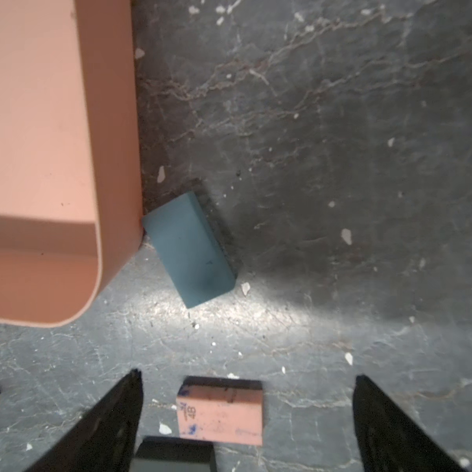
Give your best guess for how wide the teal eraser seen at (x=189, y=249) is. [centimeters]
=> Approx. 2.6 cm.
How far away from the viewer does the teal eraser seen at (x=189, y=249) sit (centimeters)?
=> Approx. 11.6 cm.
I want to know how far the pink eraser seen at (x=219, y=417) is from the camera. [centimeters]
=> Approx. 13.5 cm.
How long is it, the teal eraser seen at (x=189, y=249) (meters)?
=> Approx. 0.044 m.
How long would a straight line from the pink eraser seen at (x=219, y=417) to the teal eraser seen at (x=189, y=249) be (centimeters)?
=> Approx. 8.3 cm.
